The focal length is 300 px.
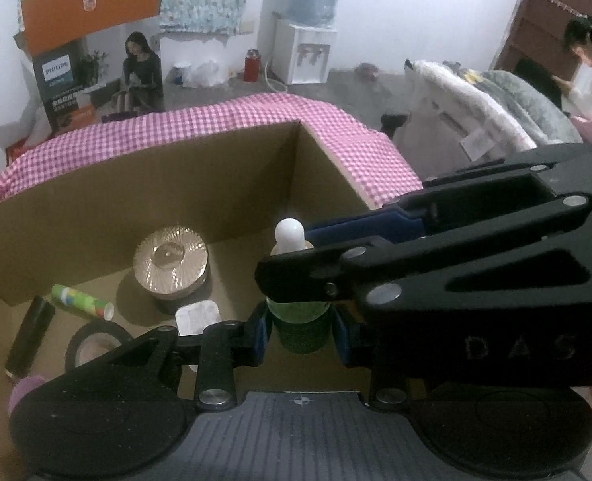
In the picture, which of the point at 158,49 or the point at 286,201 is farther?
the point at 158,49

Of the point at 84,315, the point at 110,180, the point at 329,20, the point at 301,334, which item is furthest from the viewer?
the point at 329,20

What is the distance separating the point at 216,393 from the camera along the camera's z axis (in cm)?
6.4

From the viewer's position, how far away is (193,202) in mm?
219

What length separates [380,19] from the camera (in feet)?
4.96

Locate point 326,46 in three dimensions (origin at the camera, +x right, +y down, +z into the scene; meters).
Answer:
(0.159, -1.067, 1.391)

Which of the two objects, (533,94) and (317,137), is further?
(533,94)

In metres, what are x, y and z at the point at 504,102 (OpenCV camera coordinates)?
(0.481, -0.321, 0.514)

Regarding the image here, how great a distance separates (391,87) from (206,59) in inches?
47.34

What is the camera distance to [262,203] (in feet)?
0.83

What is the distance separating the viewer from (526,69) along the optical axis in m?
0.86

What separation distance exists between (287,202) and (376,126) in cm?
132.0

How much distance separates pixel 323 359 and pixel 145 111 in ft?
3.47

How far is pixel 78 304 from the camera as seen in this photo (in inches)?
7.58

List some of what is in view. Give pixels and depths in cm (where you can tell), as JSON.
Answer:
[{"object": "black cylinder", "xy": [29, 338]}, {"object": "small white square packet", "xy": [196, 316], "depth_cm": 17.3}, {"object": "green printed tube", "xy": [83, 301], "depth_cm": 19.4}, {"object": "open brown cardboard box", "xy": [102, 200], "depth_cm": 17.5}, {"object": "white water dispenser", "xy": [304, 51]}]

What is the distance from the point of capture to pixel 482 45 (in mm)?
1862

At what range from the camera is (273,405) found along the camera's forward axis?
6.1cm

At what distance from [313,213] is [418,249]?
16.0 cm
